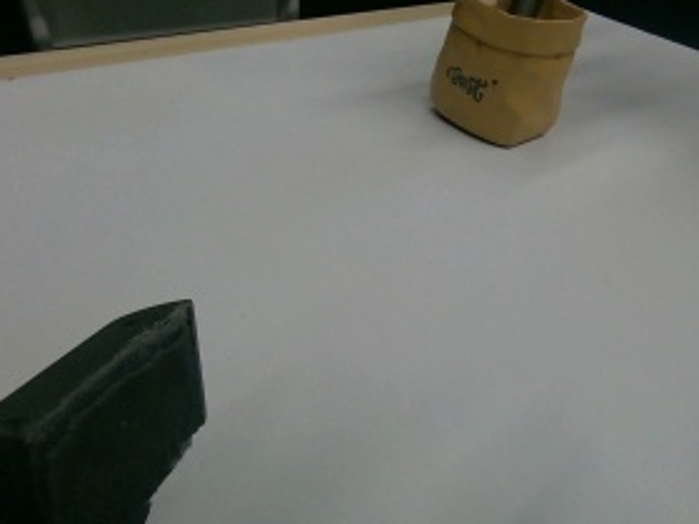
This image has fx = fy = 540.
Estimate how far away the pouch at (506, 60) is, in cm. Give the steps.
Actual size ≈ 7.8 cm
Edge pixels: (444, 43), (566, 78)
Size in pixels = √((566 − 444)² + (78 − 43)²) = 127 px
Distance from the camera = focal length × actual size / size in pixels = 540 × 7.8 / 127 = 33.2 cm
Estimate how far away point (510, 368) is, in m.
0.208
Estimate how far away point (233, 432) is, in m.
0.171
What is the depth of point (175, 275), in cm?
21.9
